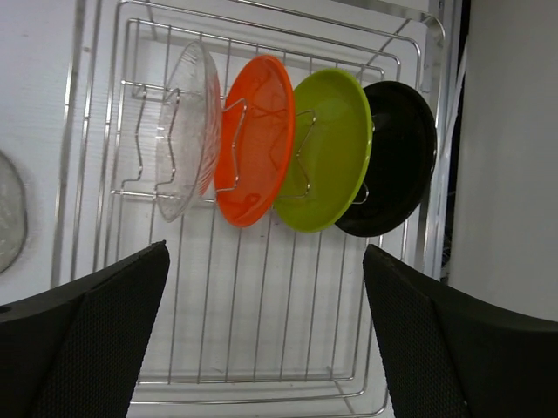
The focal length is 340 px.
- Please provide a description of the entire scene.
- A metal wire dish rack stands on a pale surface, with four plates held upright in a row: clear, orange, lime green and black. Part of another clear, rounded object is visible at the left edge, and a plain pale surface lies along the right side. Two dark gripper fingers extend into view from the lower corners.
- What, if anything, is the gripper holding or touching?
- Nothing; the gripper is empty.
- From this vantage point, how far off is the spot at (472,191)?
- approximately 46.8 centimeters
- Using depth, how far is the dish rack at (261,296) from the lime green plate at (330,152)?
- approximately 18.7 centimeters
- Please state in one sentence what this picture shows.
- The picture shows a metal wire dish rack holding a clear plate, an orange plate, a lime green plate and a black plate, viewed from above between two dark gripper fingers.
